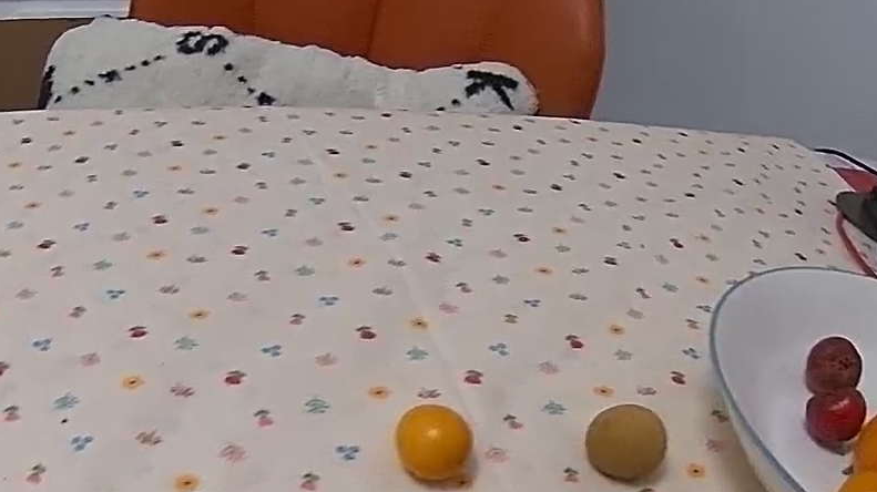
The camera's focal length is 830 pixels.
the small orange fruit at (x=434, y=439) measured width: 2.5 cm
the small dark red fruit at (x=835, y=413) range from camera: 29.7 cm
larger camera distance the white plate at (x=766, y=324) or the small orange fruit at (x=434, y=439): The white plate
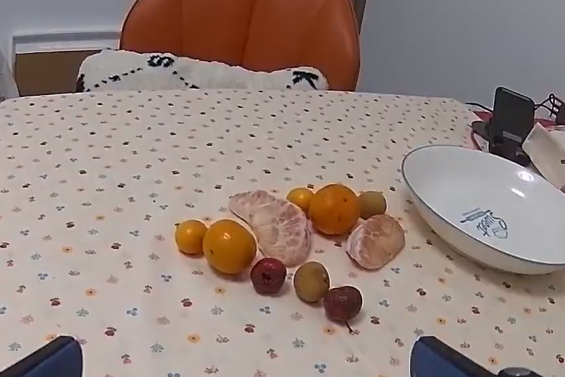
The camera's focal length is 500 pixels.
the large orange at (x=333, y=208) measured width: 4.2 cm
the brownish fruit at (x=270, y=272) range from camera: 33.9 cm
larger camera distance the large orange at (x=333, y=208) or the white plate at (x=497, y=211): The white plate
